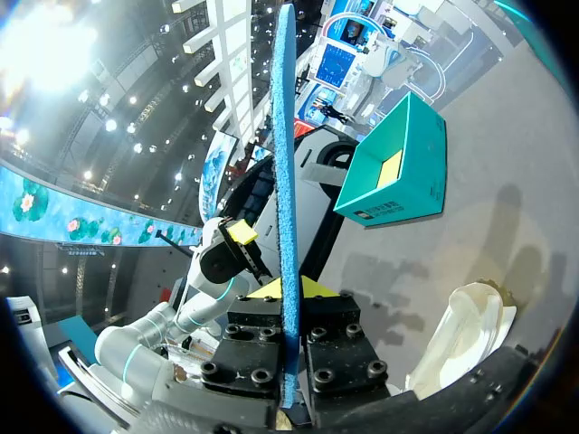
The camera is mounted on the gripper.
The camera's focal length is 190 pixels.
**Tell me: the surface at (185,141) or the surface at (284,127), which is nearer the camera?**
The surface at (284,127).

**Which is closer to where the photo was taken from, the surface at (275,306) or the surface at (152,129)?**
The surface at (275,306).

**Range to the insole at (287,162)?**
Approx. 2.7 inches.

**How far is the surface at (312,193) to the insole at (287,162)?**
Approx. 103.8 inches.

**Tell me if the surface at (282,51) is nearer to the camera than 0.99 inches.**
No.

